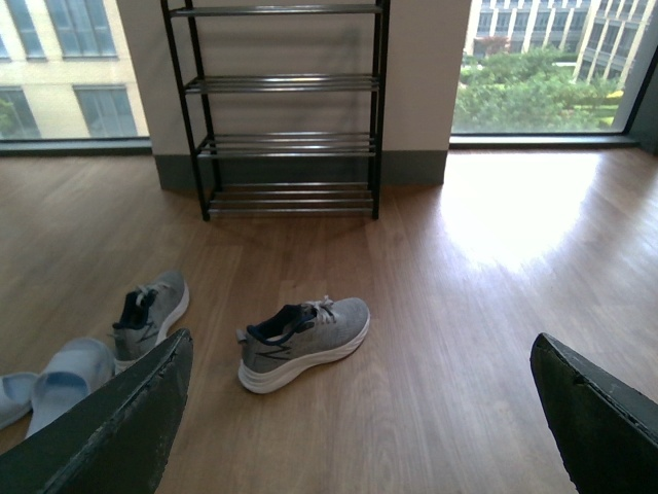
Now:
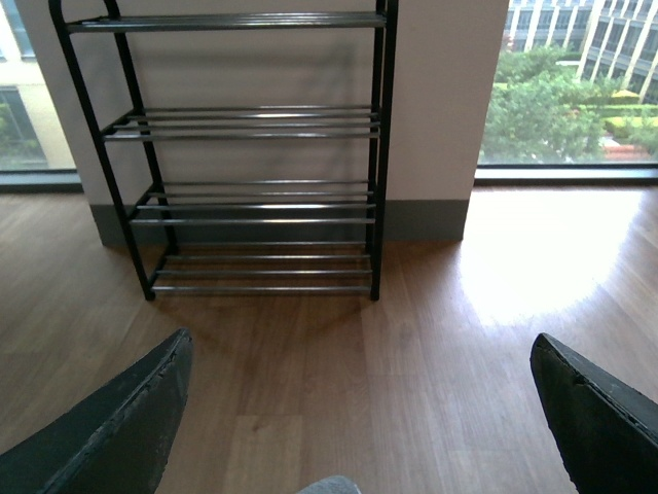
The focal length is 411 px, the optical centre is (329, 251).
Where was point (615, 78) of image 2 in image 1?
[610, 79]
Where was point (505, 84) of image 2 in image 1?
[502, 85]
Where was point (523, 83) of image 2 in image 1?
[520, 84]
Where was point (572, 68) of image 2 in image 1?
[568, 69]
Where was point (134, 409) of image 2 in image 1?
on the gripper
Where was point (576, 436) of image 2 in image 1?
on the gripper
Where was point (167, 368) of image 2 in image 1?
on the gripper
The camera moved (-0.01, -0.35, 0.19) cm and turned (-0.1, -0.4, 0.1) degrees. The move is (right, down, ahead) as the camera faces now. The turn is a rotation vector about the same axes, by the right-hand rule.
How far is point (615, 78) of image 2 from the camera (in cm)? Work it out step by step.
Match in image 1: (610, 79)
Lens distortion: small
Without the rotation = (610, 79) rotated by (0.1, 0.4, -0.1) degrees = (614, 77)
Disparity in x = 614 - 615 = -1 px, too small to triangulate
Depth ≈ 125.9 cm
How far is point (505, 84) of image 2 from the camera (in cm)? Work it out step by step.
Match in image 1: (502, 85)
Lens distortion: small
Without the rotation = (502, 85) rotated by (0.1, 0.4, -0.1) degrees = (505, 83)
Disparity in y = 83 - 84 = -1 px, too small to triangulate
Depth ≈ 126.4 cm
